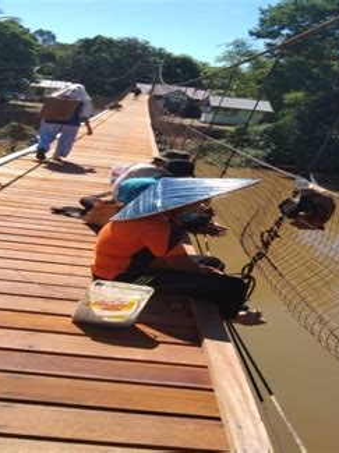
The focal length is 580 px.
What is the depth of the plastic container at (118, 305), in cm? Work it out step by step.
Edge pixels: (72, 318), (154, 291)
Actual size ≈ 31.3 cm
Apparent size = sqrt((154 - 72)^2 + (318 - 291)^2) = 86 px
Distance = focal length * actual size / apparent size = 580 * 31.3 / 86 = 211.1 cm
